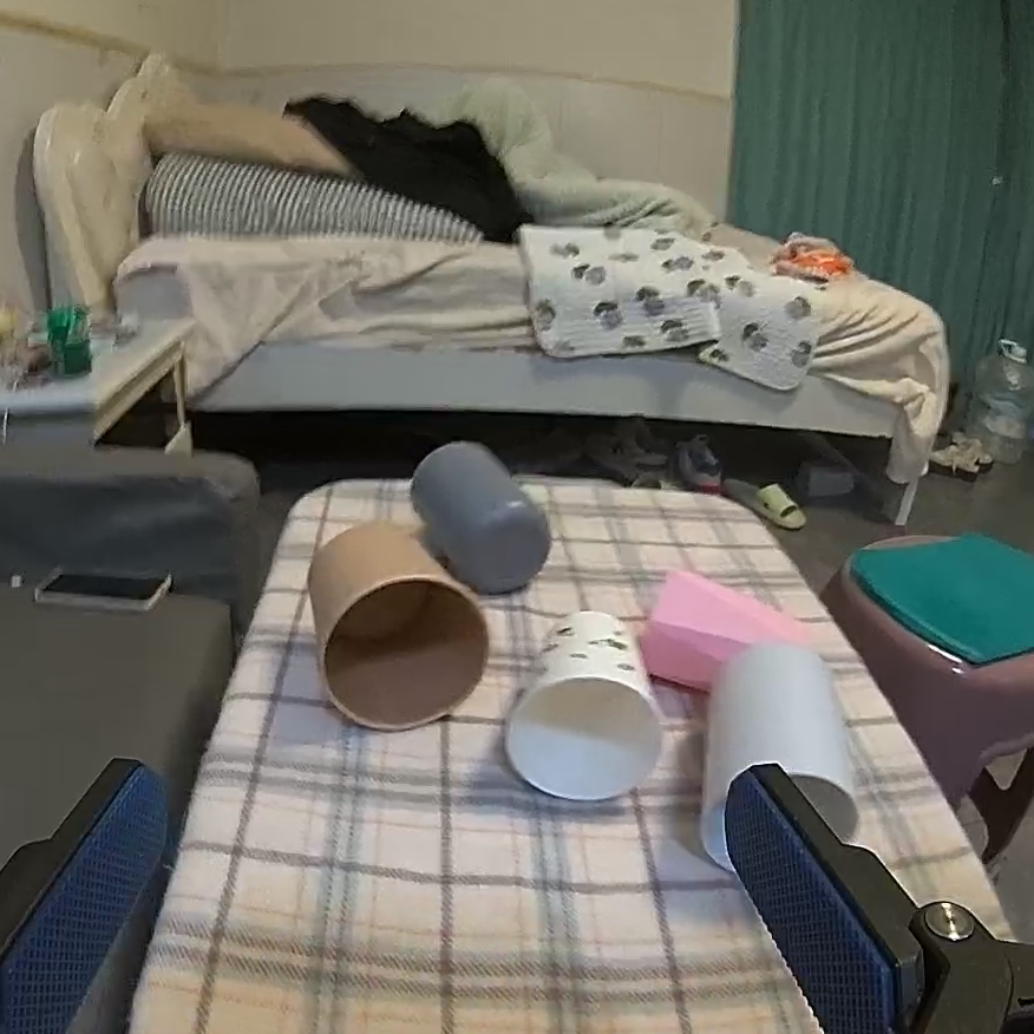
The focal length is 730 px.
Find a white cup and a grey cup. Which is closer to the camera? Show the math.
White cup: at (584, 726), depth: about 32.1 cm
Grey cup: at (485, 529), depth: about 45.3 cm
Compare the depths: 32.1 < 45.3
Closer: white cup
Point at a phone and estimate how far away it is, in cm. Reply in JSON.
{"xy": [112, 593], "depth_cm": 79.2}
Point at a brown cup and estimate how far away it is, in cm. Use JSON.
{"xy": [400, 635], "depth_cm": 43.0}
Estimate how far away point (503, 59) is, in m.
2.321
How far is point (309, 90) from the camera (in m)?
2.359
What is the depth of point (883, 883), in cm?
7.2
